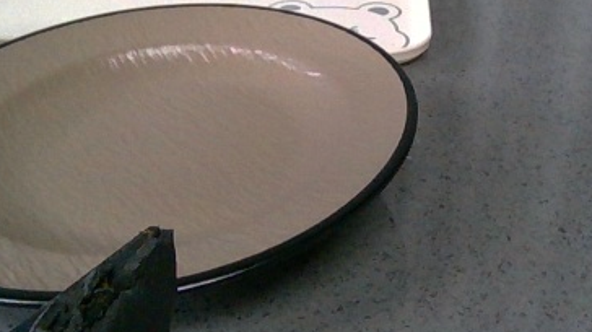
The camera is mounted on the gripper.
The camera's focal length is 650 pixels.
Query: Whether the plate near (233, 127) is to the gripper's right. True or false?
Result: False.
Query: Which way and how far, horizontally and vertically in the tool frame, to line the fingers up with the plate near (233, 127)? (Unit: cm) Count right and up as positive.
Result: (-7.8, -10.3)
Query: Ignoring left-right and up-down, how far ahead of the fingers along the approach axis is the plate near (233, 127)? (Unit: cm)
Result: 19.7
